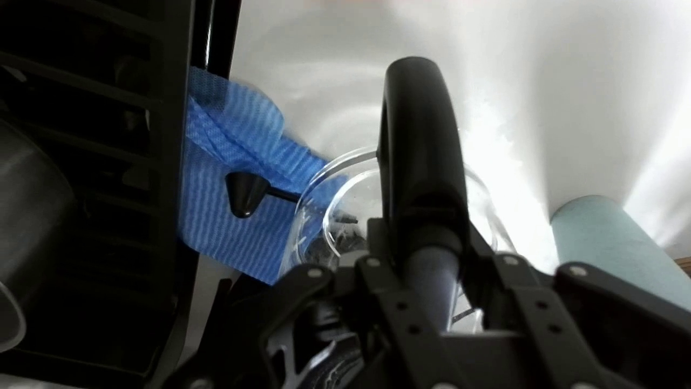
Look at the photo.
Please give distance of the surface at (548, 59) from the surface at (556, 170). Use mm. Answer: That's roughly 94 mm.
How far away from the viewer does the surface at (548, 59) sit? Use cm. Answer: Looks like 25.1 cm.
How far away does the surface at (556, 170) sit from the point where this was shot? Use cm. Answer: About 30.8 cm from the camera.
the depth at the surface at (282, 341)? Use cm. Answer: 9.7 cm.
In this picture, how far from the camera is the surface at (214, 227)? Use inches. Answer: Roughly 13.4 in.
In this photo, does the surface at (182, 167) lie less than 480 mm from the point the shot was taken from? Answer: yes
